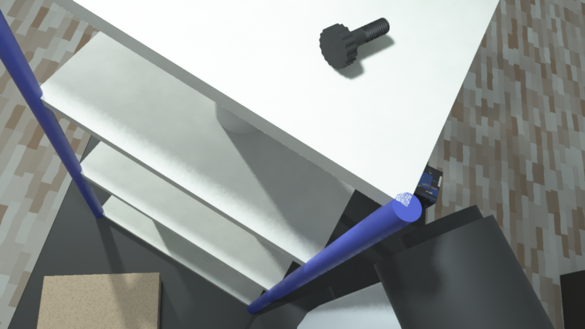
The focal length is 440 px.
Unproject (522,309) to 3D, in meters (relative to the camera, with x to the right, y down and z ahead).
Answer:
(0.154, 0.097, 0.295)

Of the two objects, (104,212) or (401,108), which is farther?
(104,212)

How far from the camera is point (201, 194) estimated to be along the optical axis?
0.392 meters

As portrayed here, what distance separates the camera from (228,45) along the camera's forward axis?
0.799ft

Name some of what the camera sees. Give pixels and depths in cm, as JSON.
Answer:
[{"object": "bolt", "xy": [347, 42], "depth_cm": 23.4}]

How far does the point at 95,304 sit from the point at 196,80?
492mm

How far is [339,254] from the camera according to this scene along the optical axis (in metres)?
0.309

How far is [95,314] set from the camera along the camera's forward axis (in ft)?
1.968

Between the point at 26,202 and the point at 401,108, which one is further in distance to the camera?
the point at 26,202

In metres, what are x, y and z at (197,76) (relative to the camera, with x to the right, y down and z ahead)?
(-0.050, -0.046, 0.231)

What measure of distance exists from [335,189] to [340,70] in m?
0.187

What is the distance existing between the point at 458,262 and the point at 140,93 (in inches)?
12.28

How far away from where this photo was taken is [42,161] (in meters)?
1.639

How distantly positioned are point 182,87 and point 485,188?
6.310 feet

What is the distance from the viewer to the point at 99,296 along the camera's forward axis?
0.610 metres

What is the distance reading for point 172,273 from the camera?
28.08 inches

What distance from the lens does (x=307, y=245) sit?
1.299 feet

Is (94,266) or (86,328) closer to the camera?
(86,328)
